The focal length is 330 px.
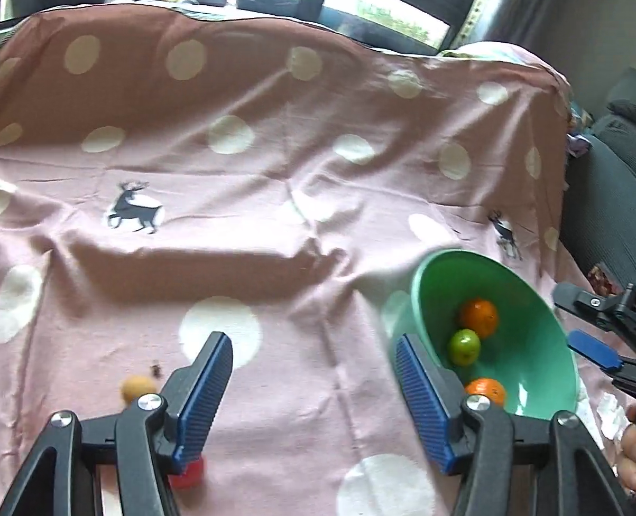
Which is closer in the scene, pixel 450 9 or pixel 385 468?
pixel 385 468

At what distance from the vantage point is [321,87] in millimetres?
495

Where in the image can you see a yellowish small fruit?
(135,388)

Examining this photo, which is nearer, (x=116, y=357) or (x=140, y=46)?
(x=116, y=357)

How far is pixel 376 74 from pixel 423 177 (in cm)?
21.6

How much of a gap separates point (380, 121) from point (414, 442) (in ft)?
1.649

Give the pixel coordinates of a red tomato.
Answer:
(188, 477)

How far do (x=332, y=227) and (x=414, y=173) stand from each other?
252 mm

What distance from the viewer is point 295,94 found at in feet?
1.561

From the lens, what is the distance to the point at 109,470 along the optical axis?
0.145m

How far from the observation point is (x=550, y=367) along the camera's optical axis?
262mm

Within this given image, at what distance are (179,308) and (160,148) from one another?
0.249 metres

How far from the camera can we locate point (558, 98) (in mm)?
504

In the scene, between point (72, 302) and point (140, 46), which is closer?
point (72, 302)

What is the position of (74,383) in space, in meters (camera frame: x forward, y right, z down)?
(0.175, -0.179, 0.092)

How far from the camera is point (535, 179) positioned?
1.759ft

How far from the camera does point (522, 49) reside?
56.9 centimetres

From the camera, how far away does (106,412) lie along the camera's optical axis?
0.173 metres

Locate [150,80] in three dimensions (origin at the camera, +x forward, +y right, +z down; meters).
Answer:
(0.400, -0.260, -0.275)

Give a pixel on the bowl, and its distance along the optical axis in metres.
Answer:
(444, 281), 0.313 metres
